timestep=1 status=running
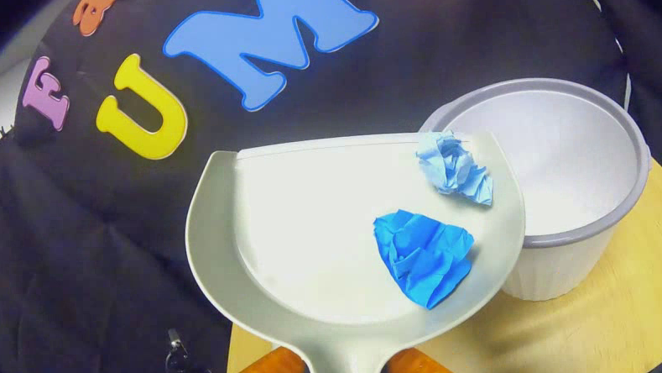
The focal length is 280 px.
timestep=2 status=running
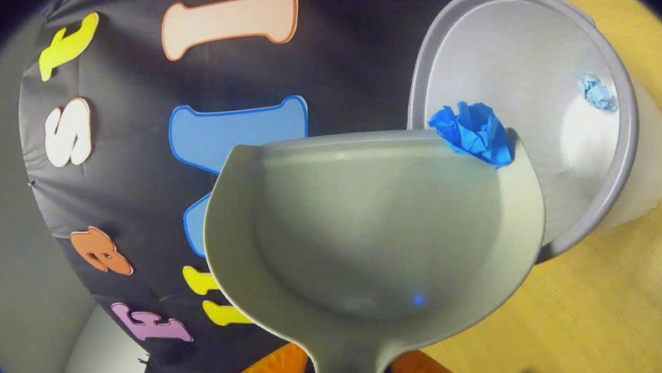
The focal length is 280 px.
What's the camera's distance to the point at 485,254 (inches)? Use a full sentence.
The depth of the point at 485,254 is 5.3 in.
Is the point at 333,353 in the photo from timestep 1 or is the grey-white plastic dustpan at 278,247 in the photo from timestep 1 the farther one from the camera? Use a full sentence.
As for the point at 333,353 in the photo from timestep 1 and the grey-white plastic dustpan at 278,247 in the photo from timestep 1, the farther away is the grey-white plastic dustpan at 278,247 in the photo from timestep 1.
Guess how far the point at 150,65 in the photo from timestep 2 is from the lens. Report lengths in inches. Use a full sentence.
The camera is separated from the point at 150,65 in the photo from timestep 2 by 17.3 in.
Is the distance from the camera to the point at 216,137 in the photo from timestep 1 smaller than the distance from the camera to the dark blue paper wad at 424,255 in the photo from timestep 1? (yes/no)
no
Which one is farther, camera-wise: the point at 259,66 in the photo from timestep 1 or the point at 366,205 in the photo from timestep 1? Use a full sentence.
Given the point at 259,66 in the photo from timestep 1 and the point at 366,205 in the photo from timestep 1, the farther one from the lens is the point at 259,66 in the photo from timestep 1.
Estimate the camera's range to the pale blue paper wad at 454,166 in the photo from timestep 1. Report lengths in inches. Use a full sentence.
The photo places the pale blue paper wad at 454,166 in the photo from timestep 1 at a depth of 6.2 in.
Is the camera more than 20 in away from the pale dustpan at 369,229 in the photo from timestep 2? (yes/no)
no
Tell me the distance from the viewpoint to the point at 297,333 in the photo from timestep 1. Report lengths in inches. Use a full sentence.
As far as I can tell, the point at 297,333 in the photo from timestep 1 is 4.7 in from the camera.
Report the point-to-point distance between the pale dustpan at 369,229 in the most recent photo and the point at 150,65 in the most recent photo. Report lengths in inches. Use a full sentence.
The direct distance between the pale dustpan at 369,229 in the most recent photo and the point at 150,65 in the most recent photo works out to 23.4 in.
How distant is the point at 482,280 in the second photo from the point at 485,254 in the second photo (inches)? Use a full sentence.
The distance separating the point at 485,254 in the second photo and the point at 482,280 in the second photo is roughly 0.7 in.
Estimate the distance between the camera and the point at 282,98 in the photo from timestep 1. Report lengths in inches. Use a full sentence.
The depth at the point at 282,98 in the photo from timestep 1 is 19.9 in.
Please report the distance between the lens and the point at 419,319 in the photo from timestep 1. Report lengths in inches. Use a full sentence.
The distance between the camera and the point at 419,319 in the photo from timestep 1 comes out to 4.7 in.
